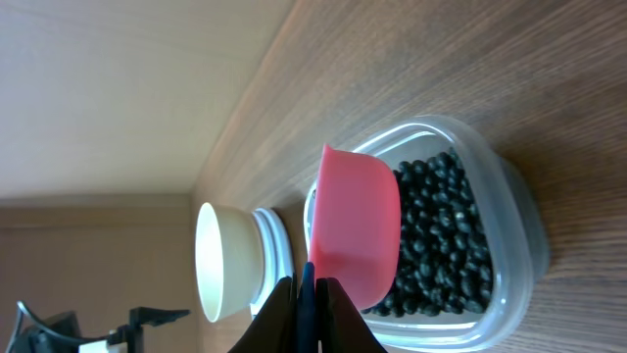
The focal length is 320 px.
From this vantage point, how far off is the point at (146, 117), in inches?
about 26.6 inches
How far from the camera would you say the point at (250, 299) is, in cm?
about 42.8 centimeters
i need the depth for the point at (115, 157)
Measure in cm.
about 82.9 centimeters
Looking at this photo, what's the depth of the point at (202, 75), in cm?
about 57.9 centimeters
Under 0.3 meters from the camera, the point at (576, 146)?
yes
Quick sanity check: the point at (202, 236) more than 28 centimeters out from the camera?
yes
